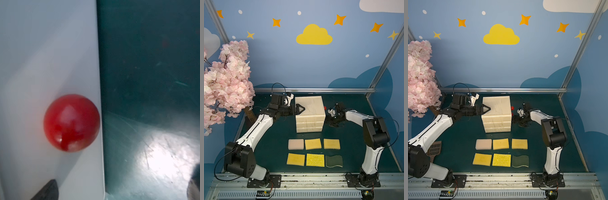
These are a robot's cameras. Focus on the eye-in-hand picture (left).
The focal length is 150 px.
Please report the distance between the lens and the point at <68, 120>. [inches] Approx. 3.3 inches.
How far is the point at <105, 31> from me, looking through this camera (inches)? Approx. 4.3 inches.
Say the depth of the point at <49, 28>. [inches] Approx. 3.3 inches.
